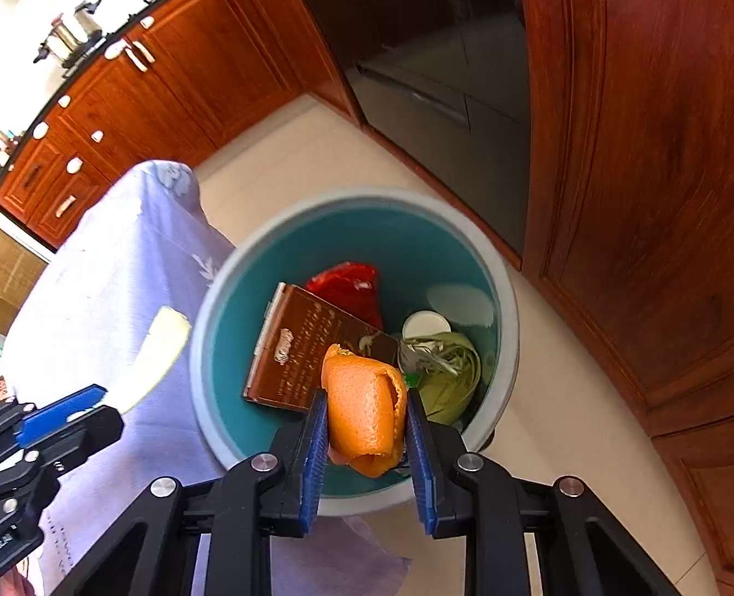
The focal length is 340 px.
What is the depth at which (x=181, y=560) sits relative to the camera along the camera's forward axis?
4.9cm

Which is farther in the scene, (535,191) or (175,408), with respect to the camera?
(535,191)

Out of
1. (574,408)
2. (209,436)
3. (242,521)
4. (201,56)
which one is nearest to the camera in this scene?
(242,521)

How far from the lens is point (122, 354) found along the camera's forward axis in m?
0.198

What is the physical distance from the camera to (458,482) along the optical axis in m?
0.072

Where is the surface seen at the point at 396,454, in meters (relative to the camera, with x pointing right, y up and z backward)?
(0.010, -0.051, -0.102)

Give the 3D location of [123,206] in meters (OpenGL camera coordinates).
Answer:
(-0.301, 0.118, -0.327)

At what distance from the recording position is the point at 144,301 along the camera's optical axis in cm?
24.5

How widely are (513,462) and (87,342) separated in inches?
24.05

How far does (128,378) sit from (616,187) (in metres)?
0.386

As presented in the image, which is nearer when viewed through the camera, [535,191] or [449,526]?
[449,526]

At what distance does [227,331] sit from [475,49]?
379 mm

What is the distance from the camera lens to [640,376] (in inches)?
13.29

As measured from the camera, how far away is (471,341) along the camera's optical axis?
30.7cm

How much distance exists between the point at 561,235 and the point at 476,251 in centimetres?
24.6

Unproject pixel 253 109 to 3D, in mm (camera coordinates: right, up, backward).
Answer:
(-439, 740, -1115)

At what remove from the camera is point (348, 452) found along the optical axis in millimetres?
98

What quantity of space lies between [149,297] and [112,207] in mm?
216

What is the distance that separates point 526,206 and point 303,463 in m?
0.451

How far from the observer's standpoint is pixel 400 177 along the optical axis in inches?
33.61

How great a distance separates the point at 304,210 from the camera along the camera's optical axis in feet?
0.881

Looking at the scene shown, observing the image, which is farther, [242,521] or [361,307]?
[361,307]

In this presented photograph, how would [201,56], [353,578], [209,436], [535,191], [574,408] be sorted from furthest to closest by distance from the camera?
[201,56]
[574,408]
[535,191]
[353,578]
[209,436]
